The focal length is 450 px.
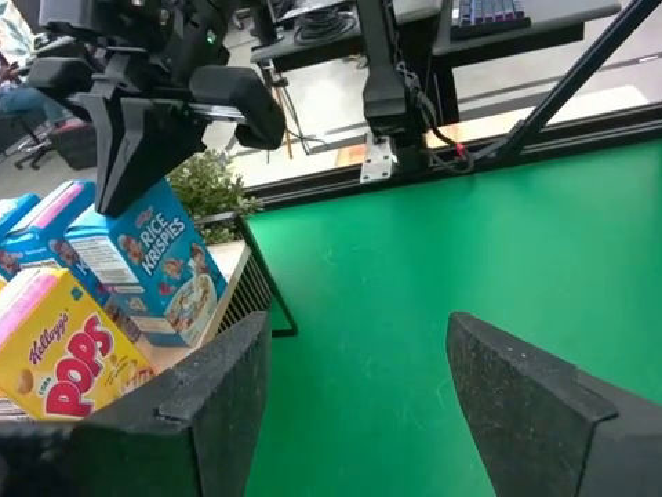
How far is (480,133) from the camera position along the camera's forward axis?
2.449 feet

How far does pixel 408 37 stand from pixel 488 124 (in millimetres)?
368

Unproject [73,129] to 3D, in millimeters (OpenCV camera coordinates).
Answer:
(-2190, -1015, 3730)

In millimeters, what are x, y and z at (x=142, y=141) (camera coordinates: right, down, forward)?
(-119, -68, 279)

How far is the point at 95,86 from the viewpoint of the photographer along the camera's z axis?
291 mm

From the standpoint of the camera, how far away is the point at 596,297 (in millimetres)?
451

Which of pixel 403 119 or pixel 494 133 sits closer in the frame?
pixel 403 119

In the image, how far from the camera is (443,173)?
2.254 ft

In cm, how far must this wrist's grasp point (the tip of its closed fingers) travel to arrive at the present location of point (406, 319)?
40.3

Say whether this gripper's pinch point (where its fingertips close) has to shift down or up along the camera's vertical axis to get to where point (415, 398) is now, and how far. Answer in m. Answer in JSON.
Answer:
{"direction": "down", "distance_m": 0.122}

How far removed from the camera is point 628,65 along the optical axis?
2.296m

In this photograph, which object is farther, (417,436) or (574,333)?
(574,333)

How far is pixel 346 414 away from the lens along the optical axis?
0.433m

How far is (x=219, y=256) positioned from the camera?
43.9cm

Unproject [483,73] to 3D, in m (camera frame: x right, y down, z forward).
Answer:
(0.964, -1.106, 2.855)

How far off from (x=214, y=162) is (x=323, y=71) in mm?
3583

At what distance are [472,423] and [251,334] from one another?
0.162ft

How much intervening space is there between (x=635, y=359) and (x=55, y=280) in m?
0.452

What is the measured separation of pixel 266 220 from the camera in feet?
2.456

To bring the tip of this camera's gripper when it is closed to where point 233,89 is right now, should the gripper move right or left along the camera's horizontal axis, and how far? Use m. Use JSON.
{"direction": "left", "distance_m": 0.061}

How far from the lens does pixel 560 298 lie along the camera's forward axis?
46.2 cm

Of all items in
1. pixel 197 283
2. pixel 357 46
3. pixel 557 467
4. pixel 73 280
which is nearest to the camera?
pixel 557 467

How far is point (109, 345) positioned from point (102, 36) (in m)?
0.185

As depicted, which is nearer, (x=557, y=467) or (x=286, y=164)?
(x=557, y=467)

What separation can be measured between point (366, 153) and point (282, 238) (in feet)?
0.728

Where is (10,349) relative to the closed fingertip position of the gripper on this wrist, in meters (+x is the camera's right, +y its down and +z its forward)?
(-0.168, 0.031, 0.107)

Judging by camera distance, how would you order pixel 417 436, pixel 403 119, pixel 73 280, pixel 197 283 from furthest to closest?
pixel 403 119, pixel 417 436, pixel 197 283, pixel 73 280
